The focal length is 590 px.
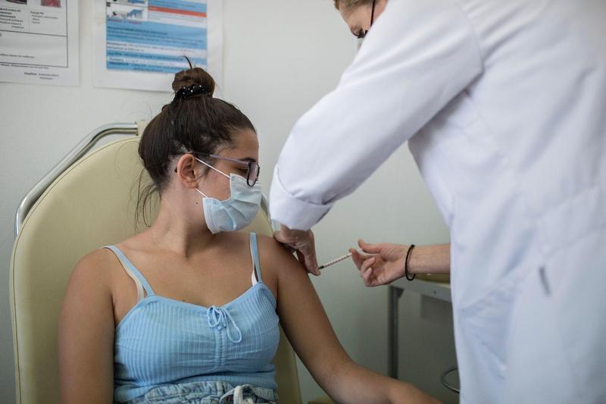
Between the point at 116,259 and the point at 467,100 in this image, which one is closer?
the point at 467,100

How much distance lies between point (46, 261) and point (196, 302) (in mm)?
369

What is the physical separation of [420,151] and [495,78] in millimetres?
183

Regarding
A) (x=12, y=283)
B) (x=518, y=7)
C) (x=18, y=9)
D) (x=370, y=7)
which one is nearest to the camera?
(x=518, y=7)

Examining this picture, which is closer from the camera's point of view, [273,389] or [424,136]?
[424,136]

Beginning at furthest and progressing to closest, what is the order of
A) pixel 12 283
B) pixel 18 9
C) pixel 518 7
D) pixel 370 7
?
pixel 18 9 → pixel 12 283 → pixel 370 7 → pixel 518 7

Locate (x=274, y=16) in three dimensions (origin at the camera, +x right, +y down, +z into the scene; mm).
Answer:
(-99, -649, 2061)

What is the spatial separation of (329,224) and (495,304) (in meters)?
1.28

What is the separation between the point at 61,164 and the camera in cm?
149

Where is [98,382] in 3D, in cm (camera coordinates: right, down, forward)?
(-41, 36, 117)

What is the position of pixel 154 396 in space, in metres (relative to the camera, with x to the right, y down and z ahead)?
(-0.31, 0.40, 1.21)

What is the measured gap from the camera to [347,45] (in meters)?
2.21

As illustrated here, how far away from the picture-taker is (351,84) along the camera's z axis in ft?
2.94

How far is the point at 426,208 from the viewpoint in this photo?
235 centimetres

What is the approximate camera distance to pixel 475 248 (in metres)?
0.91

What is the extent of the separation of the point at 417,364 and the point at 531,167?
167 cm

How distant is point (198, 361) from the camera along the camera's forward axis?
1252mm

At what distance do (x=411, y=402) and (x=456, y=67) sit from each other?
0.72 meters

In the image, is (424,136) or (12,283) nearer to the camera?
(424,136)

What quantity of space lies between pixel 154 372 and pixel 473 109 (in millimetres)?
822

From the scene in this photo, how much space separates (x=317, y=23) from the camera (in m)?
2.15

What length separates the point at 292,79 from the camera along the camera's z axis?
6.91ft

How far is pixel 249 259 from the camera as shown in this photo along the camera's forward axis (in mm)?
1467
